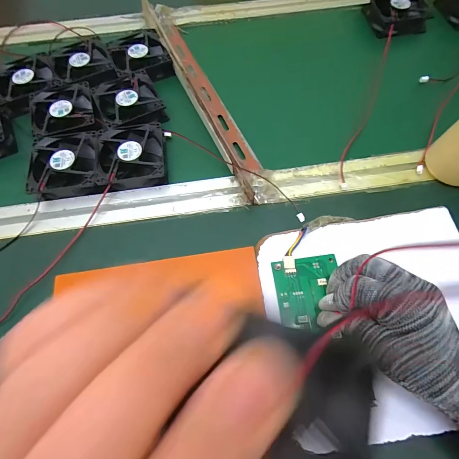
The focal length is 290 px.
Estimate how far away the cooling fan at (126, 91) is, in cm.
39.1
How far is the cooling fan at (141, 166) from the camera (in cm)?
35.9
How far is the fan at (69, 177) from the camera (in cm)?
35.5
